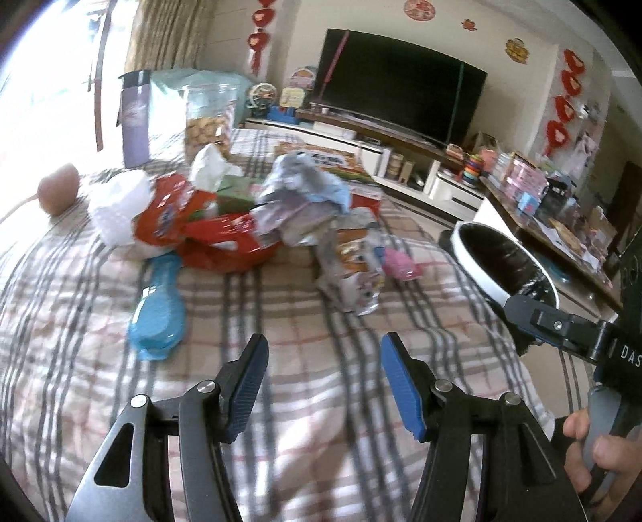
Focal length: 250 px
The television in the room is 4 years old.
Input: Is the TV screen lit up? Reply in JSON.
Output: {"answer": "no"}
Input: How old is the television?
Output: The television is 4 years old.
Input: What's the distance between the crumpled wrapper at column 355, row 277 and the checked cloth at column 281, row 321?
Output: 63 millimeters
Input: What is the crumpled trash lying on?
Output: The crumpled trash is lying on a plaid tablecloth.
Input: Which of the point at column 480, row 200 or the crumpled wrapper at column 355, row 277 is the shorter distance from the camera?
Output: the crumpled wrapper at column 355, row 277
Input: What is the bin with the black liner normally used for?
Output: It is normally used for holding trash.
